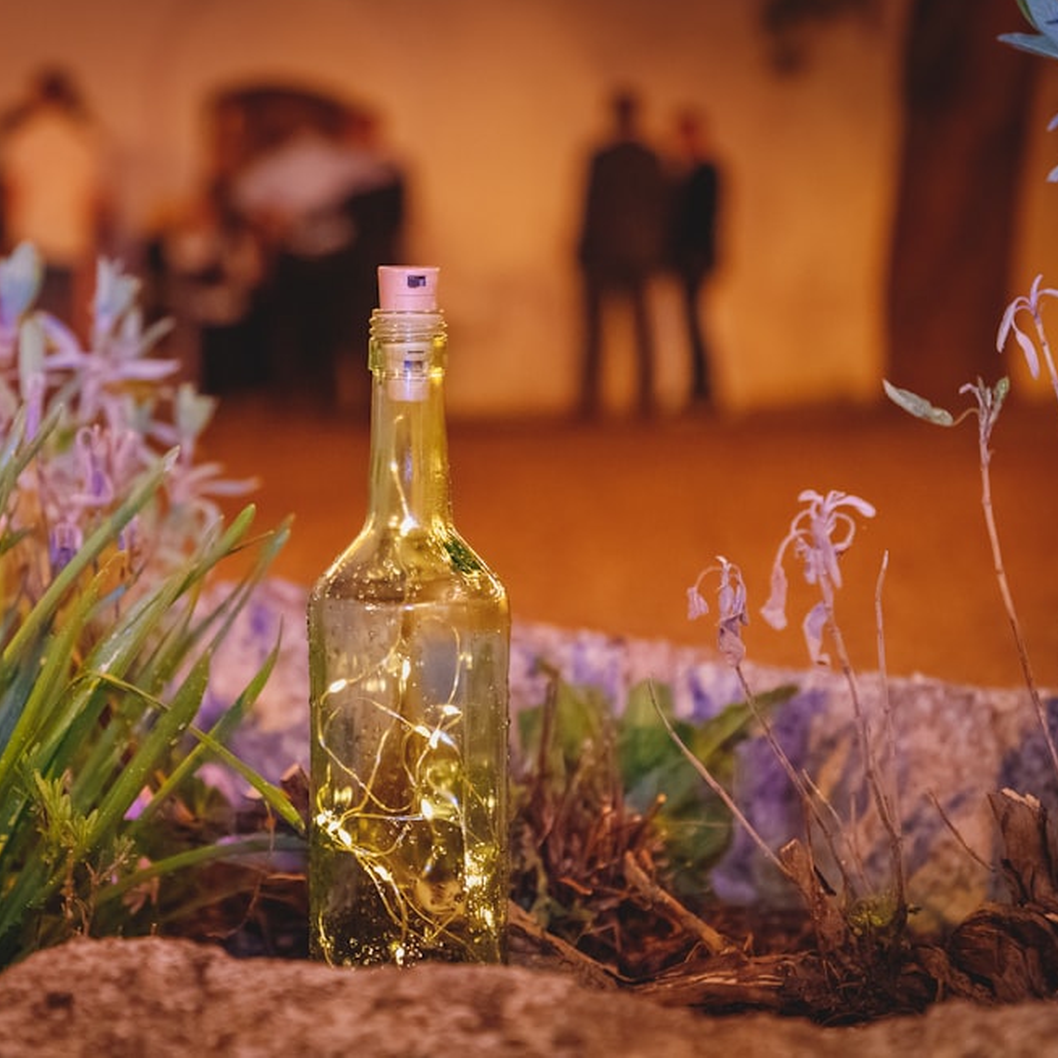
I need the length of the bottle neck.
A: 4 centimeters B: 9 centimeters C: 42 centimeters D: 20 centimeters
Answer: B
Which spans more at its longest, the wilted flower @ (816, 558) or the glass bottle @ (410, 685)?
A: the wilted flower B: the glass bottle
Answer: B
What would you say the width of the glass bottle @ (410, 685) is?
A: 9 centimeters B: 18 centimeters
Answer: A
